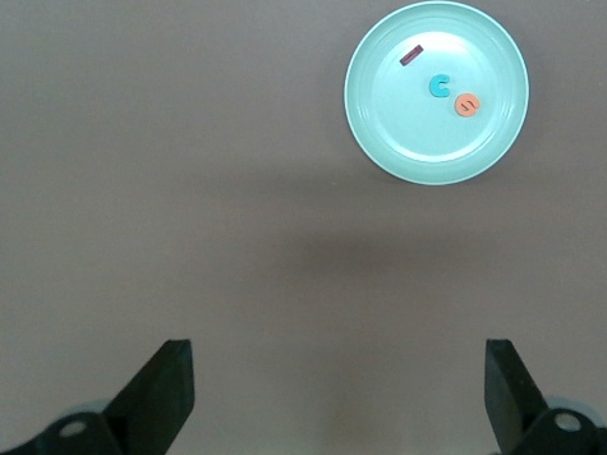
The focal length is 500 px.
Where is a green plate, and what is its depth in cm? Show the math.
Location: (400, 143)
Edge pixels: (344, 92), (528, 92)
Size in pixels = 528 - 344 = 184 px
Actual size ≈ 19.7 cm
Depth = focal length · actual size / size in pixels = 500 · 19.7 / 184 = 53.5 cm
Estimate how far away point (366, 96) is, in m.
0.545
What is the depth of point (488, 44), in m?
0.529
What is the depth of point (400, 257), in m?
0.591
